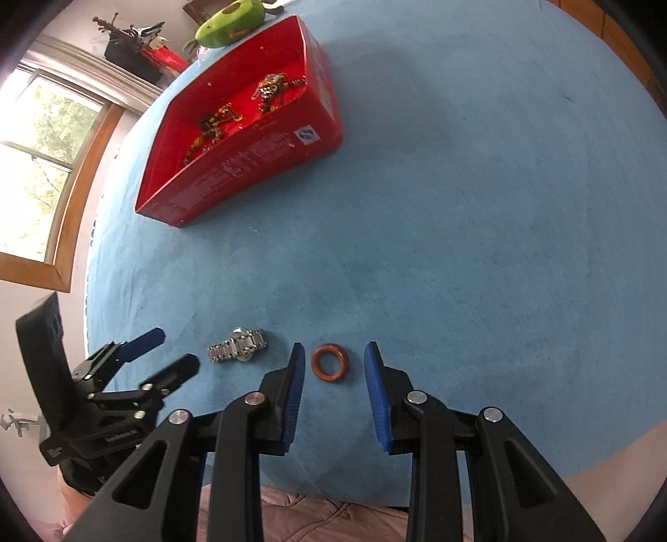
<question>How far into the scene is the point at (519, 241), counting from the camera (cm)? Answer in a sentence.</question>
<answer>In camera coordinates, the point at (519, 241) has a depth of 13.9cm.</answer>
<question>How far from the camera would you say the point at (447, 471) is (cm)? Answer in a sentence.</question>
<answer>The range from the camera to the point at (447, 471) is 4.6cm.</answer>
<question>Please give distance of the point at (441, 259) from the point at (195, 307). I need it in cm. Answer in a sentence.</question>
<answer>The point at (441, 259) and the point at (195, 307) are 24.4cm apart.</answer>
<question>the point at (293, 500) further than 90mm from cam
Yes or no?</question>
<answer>yes</answer>
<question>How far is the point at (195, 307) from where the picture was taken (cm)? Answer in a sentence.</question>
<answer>The distance between the lens and the point at (195, 307) is 25.0cm.</answer>
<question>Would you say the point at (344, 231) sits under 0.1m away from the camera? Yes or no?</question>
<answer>no</answer>
